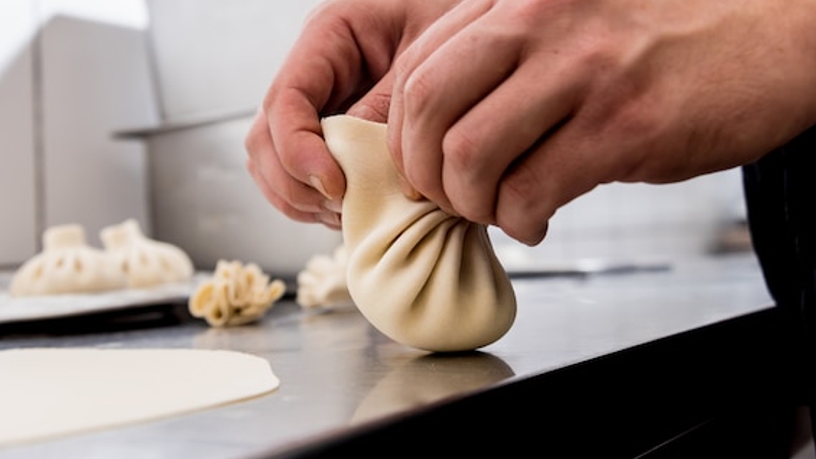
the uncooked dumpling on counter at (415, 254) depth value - 46 centimeters
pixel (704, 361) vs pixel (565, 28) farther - pixel (704, 361)
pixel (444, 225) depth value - 46 centimeters
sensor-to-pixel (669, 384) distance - 44 centimeters
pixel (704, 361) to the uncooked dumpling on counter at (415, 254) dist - 10 centimeters
